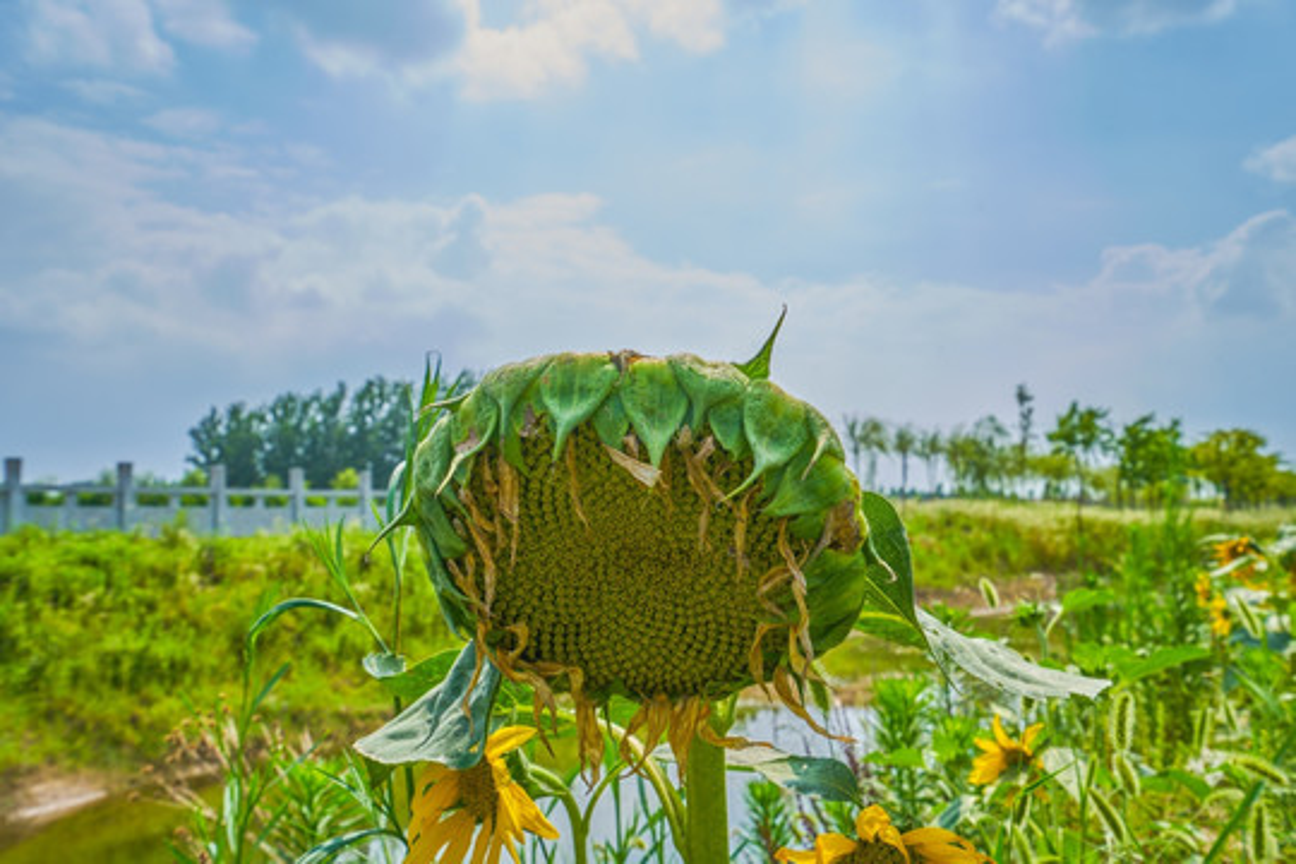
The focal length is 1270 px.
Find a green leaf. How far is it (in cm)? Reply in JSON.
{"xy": [1004, 666], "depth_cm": 58.9}
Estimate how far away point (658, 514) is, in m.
0.536
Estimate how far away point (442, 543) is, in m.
0.528
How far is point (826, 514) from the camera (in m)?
0.512
